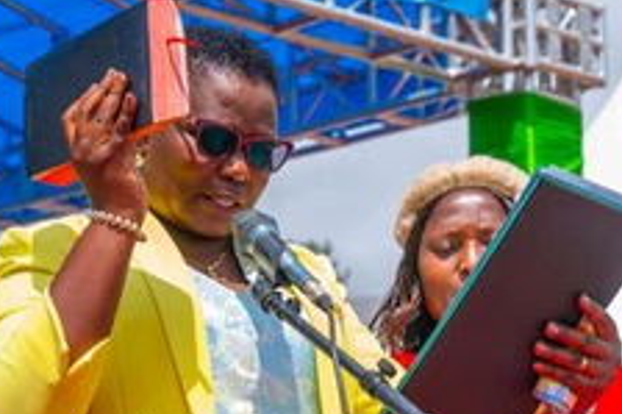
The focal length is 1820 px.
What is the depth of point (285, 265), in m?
2.477
